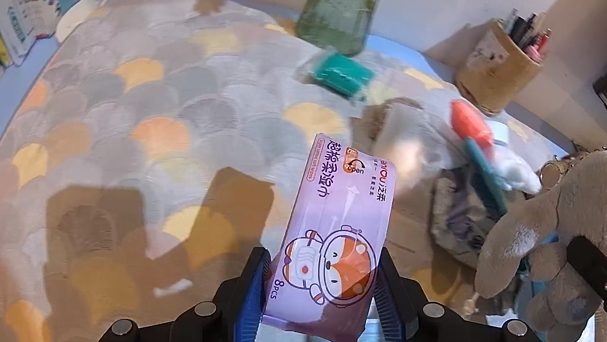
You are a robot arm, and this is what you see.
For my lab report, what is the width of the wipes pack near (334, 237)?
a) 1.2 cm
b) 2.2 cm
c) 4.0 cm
c) 4.0 cm
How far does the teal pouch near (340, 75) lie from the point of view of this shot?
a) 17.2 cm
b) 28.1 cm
b) 28.1 cm
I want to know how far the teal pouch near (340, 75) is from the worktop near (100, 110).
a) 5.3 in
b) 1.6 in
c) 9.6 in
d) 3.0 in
c) 9.6 in
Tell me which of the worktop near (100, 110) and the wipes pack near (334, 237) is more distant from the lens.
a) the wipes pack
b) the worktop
b) the worktop
